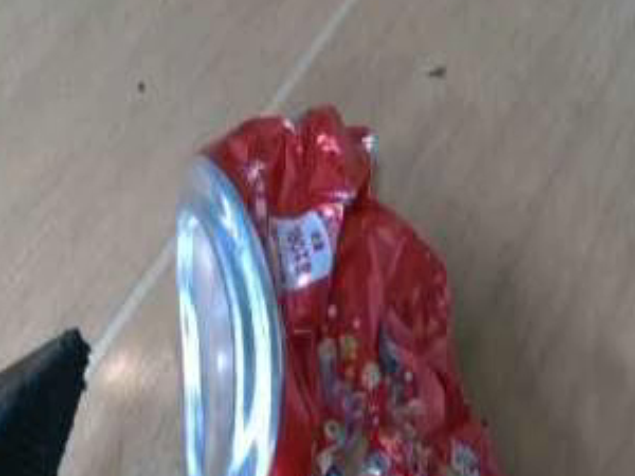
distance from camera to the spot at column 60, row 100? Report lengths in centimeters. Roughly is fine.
Approx. 17 cm.
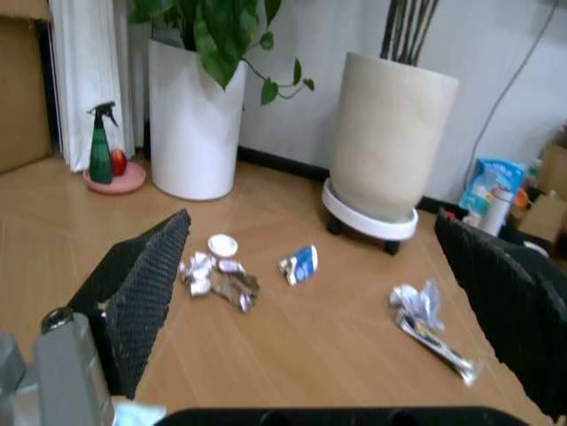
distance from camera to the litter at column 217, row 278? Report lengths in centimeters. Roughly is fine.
Approx. 78 cm.
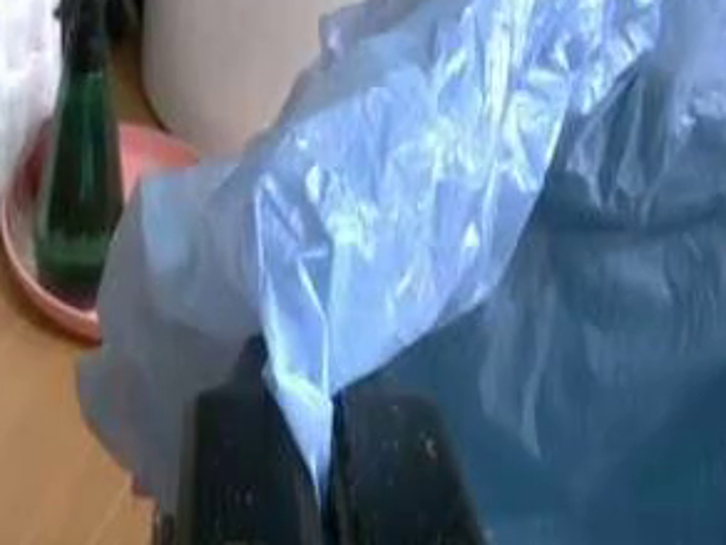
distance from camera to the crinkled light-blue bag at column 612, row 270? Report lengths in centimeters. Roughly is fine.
Approx. 20 cm.
